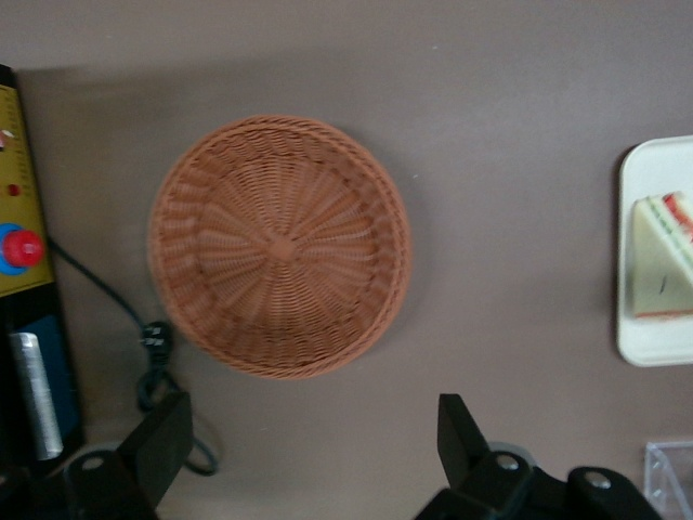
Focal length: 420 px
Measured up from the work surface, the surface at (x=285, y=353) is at 0.035 meters.
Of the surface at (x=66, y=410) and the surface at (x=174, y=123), the surface at (x=174, y=123) is lower.
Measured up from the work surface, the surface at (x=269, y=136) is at 0.042 meters.
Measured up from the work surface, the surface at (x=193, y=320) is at 0.048 meters.
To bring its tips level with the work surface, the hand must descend 0.356 meters.
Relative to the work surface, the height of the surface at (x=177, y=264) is 0.035 meters.
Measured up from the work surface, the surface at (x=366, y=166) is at 0.056 meters.
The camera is 0.506 meters above the work surface.
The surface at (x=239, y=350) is 0.042 meters above the work surface.
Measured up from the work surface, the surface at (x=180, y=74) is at 0.000 meters.
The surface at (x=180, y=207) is 0.037 meters above the work surface.
